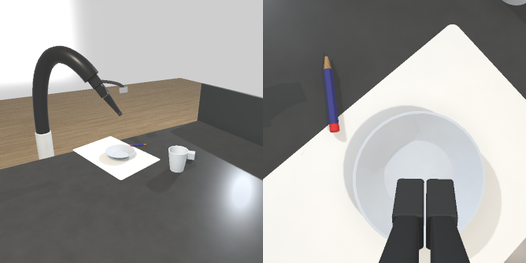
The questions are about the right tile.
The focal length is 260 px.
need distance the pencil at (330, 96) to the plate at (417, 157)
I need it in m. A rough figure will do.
0.12 metres
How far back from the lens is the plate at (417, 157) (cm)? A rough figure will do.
30 centimetres
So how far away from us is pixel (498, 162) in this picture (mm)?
303 millimetres
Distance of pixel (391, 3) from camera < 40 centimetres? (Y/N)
Y
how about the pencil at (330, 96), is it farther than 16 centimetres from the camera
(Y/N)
Y
